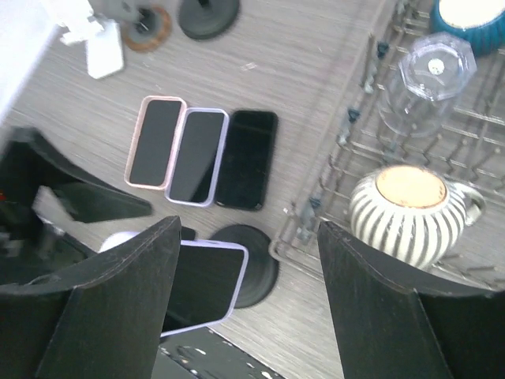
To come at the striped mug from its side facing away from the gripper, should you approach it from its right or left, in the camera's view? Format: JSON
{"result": "right"}
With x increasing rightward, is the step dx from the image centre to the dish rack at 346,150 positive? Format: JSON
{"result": "yes"}
